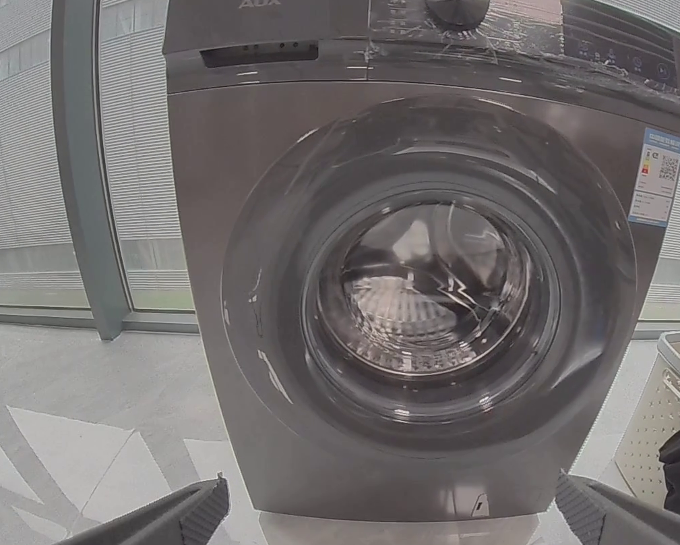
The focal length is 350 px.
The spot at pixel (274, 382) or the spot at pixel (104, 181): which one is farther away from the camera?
spot at pixel (104, 181)
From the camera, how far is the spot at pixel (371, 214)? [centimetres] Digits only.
36.6
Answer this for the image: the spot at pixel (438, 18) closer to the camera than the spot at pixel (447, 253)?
Yes.
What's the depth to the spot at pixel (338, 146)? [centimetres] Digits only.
32.6
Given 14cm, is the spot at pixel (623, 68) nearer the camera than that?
No.
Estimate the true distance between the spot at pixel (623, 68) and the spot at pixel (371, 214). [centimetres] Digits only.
31.0
